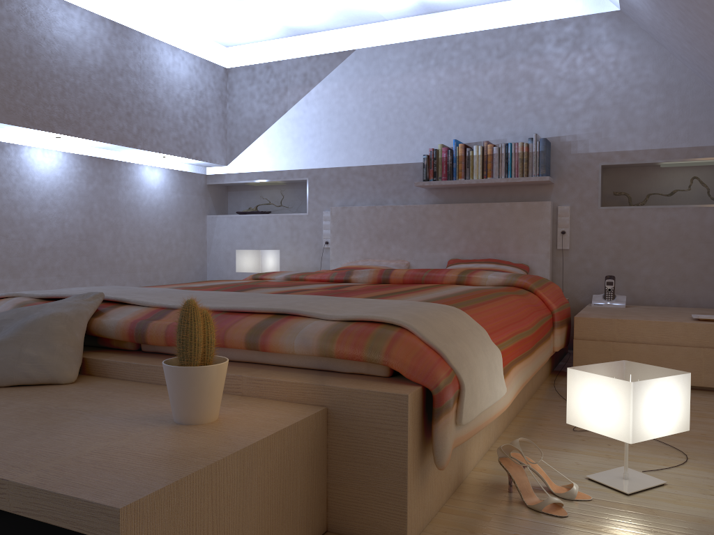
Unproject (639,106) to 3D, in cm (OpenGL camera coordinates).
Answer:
(179, 102, -391)

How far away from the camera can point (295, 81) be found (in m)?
5.00

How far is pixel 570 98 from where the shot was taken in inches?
161

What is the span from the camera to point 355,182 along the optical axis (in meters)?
4.79

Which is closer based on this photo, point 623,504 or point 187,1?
point 623,504

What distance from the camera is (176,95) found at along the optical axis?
4733 millimetres

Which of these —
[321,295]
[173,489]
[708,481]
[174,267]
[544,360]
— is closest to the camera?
[173,489]

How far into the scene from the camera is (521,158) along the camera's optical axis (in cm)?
404

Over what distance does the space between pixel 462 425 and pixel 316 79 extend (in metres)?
3.90

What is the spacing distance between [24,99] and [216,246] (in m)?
2.08

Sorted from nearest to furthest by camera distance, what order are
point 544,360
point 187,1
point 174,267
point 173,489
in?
point 173,489, point 544,360, point 187,1, point 174,267

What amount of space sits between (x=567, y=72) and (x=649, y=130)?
0.65 m

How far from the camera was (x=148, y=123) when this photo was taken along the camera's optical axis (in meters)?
4.49

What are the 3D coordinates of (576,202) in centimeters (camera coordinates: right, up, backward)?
(145, 43, -410)

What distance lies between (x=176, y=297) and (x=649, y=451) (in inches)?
67.4

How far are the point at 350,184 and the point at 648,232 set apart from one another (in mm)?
2143

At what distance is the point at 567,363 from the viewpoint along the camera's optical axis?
3.65 m

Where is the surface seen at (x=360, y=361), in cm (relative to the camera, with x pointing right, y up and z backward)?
(1, -24, -160)

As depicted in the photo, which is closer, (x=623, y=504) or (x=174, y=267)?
(x=623, y=504)

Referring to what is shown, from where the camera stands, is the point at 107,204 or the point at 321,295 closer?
the point at 321,295

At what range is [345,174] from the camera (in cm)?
483

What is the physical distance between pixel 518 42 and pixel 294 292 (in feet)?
8.86

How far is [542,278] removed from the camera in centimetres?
332
